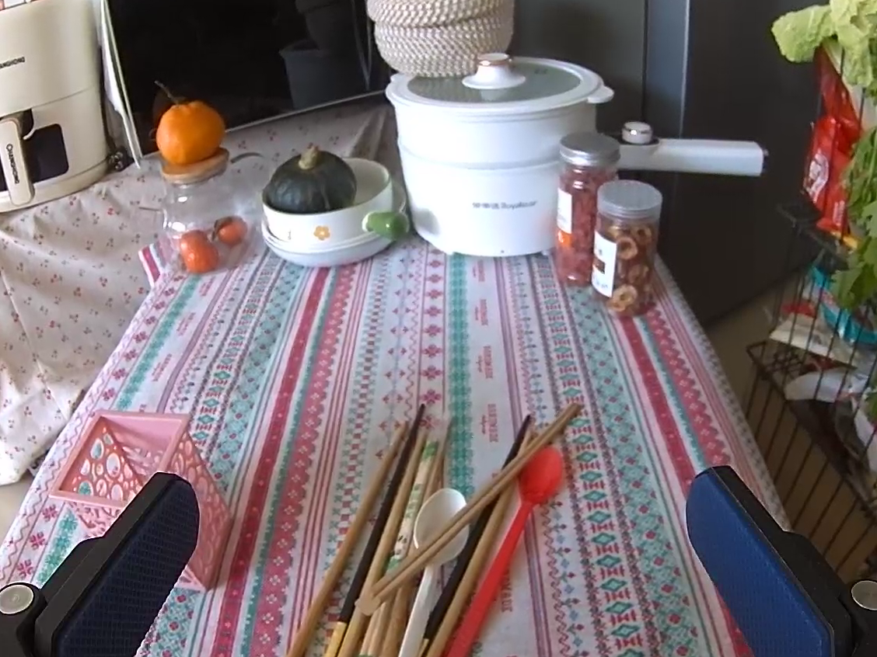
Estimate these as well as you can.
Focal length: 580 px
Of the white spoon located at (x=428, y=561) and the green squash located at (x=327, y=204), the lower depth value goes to the white spoon.
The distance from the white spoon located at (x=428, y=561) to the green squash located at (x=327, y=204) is 41.5 centimeters.
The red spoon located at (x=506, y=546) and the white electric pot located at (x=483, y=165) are 36.6 centimeters apart.
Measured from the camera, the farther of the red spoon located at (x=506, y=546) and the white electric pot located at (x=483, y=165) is the white electric pot.
